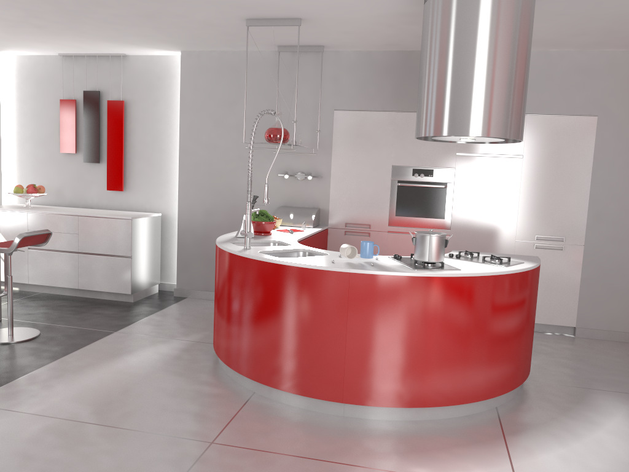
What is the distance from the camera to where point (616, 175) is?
489cm

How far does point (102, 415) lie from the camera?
3.05m

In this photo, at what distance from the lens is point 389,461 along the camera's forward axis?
2.71 meters

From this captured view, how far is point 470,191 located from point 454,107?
222cm

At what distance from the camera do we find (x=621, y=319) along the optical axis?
5001 millimetres

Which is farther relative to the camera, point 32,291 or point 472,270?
point 32,291

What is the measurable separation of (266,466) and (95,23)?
399 centimetres

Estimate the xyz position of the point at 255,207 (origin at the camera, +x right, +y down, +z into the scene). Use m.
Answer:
(-0.61, -0.30, 5.65)

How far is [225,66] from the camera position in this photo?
557cm

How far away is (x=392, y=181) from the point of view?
5326 millimetres

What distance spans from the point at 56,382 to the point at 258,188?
9.15ft

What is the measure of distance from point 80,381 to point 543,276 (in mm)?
4032

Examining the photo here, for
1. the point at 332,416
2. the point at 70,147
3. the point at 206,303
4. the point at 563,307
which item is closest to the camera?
the point at 332,416

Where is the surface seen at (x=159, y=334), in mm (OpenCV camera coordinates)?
(-1299, 826, 4563)

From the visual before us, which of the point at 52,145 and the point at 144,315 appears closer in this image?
the point at 144,315

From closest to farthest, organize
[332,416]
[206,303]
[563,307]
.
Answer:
[332,416], [563,307], [206,303]

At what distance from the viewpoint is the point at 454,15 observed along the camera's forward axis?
3055 mm

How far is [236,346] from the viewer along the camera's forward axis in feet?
11.6

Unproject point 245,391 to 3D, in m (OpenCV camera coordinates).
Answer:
(-0.44, 0.99, 3.48)

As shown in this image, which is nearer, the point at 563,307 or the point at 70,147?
the point at 563,307

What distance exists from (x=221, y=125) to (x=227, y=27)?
3.91 feet

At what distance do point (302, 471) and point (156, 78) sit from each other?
472cm

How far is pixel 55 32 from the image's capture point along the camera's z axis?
16.8 feet
